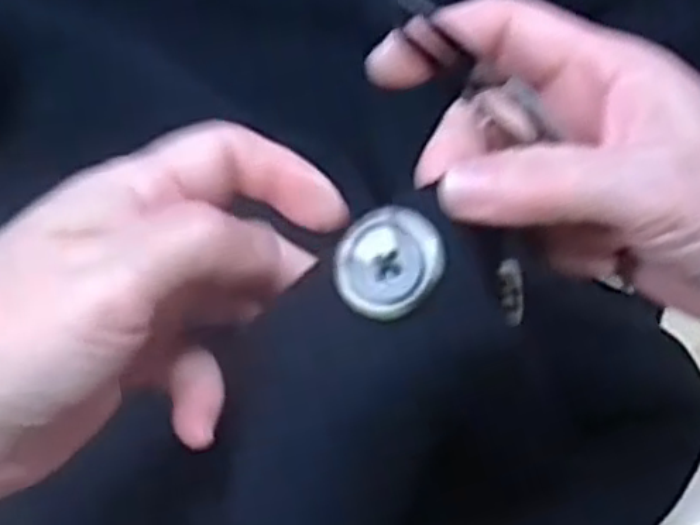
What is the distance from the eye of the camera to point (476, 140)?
0.835ft

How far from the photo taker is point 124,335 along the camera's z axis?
210mm

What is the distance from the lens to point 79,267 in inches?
8.13

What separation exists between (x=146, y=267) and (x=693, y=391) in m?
0.254

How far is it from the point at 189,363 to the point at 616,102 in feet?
0.448

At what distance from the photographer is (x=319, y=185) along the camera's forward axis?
0.836 ft

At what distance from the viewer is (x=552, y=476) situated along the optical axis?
0.376 metres

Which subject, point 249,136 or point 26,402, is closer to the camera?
point 26,402

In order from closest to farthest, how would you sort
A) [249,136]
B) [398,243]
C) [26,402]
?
[26,402] → [398,243] → [249,136]

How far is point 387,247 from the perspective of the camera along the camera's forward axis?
229mm

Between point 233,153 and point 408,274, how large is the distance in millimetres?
62

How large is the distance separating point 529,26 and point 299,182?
0.075m

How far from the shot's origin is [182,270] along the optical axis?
0.217 metres

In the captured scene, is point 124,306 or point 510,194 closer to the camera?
point 124,306

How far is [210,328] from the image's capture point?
272 mm

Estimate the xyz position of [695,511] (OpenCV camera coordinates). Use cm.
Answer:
(16.6, 12.0, 43.9)

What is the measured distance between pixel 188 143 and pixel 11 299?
0.217 ft

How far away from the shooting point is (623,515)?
0.384 meters

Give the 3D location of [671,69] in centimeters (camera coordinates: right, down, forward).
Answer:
(8.5, -5.1, 24.1)

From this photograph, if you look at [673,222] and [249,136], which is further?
[249,136]

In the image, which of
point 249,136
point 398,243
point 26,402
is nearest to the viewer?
point 26,402

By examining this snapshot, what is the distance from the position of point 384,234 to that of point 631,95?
0.249ft

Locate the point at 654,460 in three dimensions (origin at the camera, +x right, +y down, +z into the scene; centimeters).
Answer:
(12.7, 8.3, 38.0)
